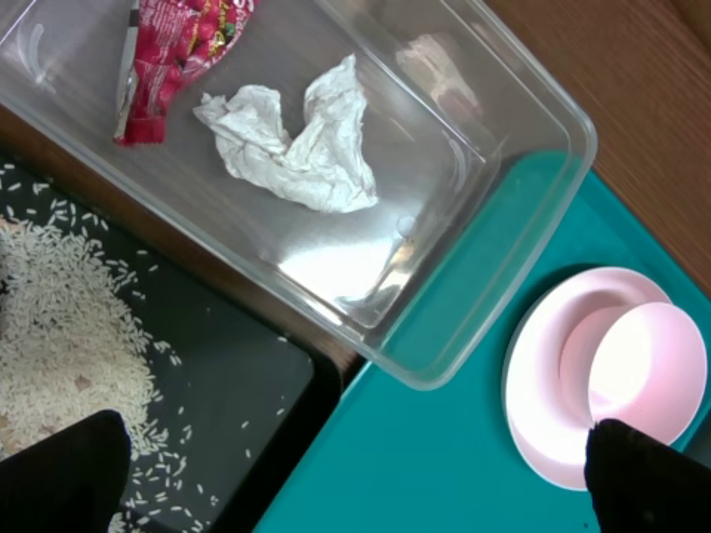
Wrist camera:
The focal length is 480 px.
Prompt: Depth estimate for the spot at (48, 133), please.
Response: 25.8 centimetres

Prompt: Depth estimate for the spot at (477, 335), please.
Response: 25.9 centimetres

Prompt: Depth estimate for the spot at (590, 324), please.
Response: 37.3 centimetres

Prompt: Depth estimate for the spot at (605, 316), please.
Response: 37.5 centimetres

